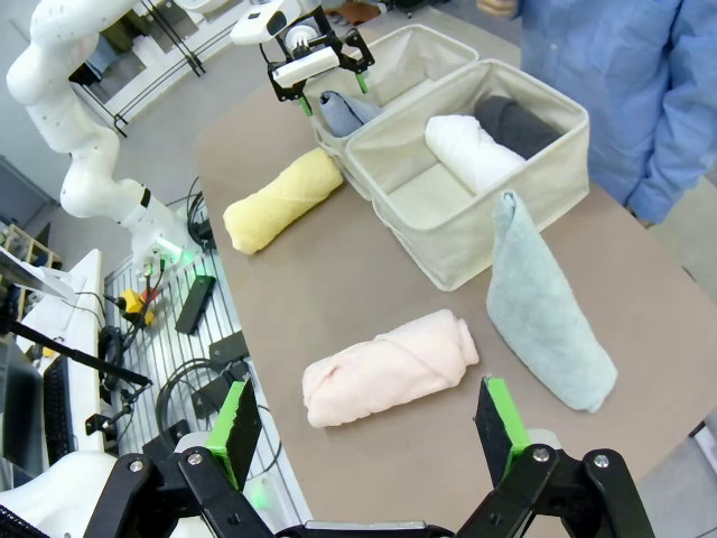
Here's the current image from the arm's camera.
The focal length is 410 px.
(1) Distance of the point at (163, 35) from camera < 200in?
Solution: Yes.
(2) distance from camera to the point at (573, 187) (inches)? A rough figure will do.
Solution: 19in.
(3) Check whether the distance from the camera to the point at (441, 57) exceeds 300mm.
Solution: Yes.
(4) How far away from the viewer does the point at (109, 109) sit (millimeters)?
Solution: 3541mm.
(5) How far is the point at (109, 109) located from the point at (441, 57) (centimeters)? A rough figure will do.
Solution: 428cm.
